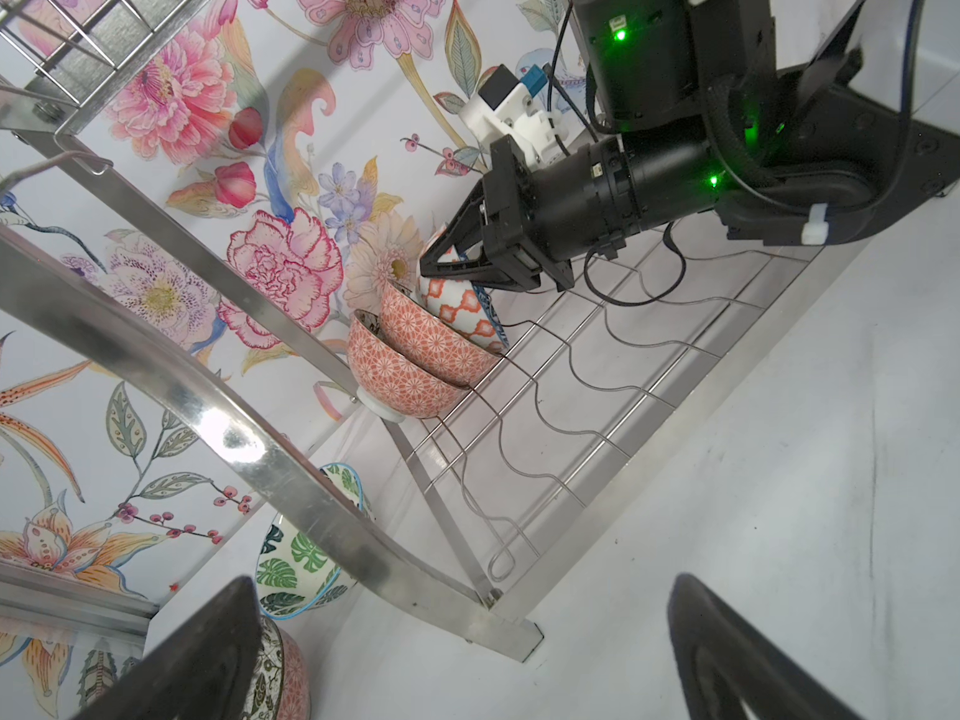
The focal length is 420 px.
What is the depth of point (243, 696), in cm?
8.9
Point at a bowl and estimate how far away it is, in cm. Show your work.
Position in the image: (418, 335)
Opposite edges: (381, 308), (482, 377)
Apparent span = √((482 − 381)² + (377 − 308)²) = 122 px
True span ≈ 9.5 cm
Depth = focal length × true span ÷ apparent span = 420 × 9.5 ÷ 122 = 32.7 cm
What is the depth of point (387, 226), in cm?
51.1
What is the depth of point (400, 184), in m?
0.500
